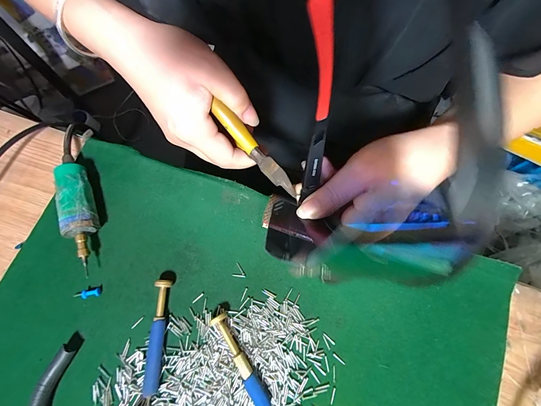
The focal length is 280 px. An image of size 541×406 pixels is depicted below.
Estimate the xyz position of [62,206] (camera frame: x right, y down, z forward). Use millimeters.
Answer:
(-179, 3, 240)

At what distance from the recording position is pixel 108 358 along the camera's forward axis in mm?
232

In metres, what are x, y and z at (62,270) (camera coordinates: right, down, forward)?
(-0.188, 0.061, 0.253)

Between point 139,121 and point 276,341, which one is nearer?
point 276,341

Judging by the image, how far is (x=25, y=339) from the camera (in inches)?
9.31

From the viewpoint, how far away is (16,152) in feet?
0.950

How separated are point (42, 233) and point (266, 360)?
23.8 cm

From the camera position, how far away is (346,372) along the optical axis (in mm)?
229

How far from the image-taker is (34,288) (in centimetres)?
25.0

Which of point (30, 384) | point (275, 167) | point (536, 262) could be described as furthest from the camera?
point (536, 262)

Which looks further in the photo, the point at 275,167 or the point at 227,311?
the point at 227,311

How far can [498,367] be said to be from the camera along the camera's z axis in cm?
22.8

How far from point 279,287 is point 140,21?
0.221 metres

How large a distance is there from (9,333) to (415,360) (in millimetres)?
343

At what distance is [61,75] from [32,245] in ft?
4.015

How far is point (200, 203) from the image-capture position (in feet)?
0.884

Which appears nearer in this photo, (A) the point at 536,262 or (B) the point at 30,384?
(B) the point at 30,384

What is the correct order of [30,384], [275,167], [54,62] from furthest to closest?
[54,62], [30,384], [275,167]

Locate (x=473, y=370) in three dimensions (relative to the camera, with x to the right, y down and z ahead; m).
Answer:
(0.165, 0.136, 0.228)

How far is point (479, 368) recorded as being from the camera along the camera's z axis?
0.750ft

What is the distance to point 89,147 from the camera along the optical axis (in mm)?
287

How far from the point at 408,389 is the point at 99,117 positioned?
1399 millimetres

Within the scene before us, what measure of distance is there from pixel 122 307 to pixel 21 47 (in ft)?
3.789
